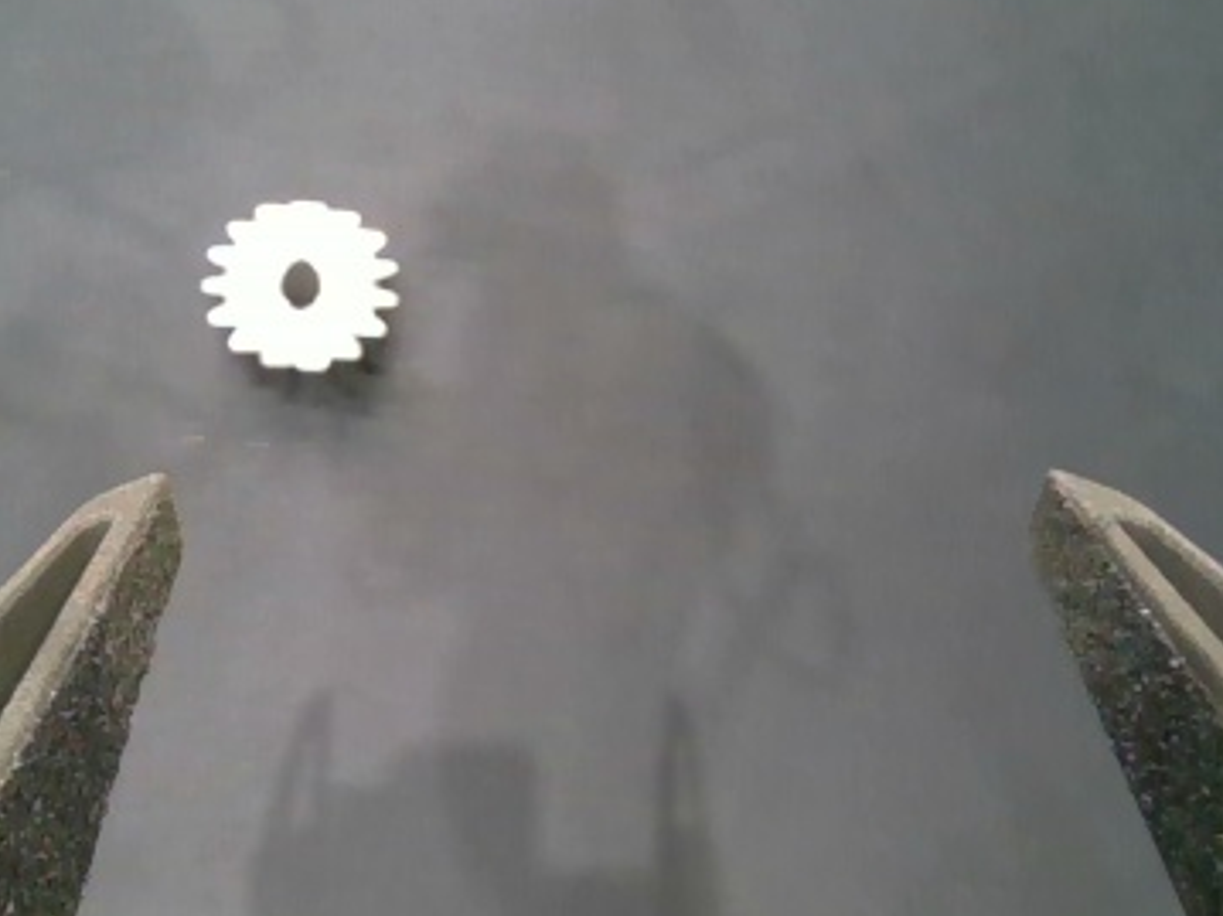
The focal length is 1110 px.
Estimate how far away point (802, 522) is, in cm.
34.6
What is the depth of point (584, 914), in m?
0.323
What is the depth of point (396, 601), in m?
0.333
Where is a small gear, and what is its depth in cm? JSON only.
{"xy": [301, 291], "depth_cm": 32.5}
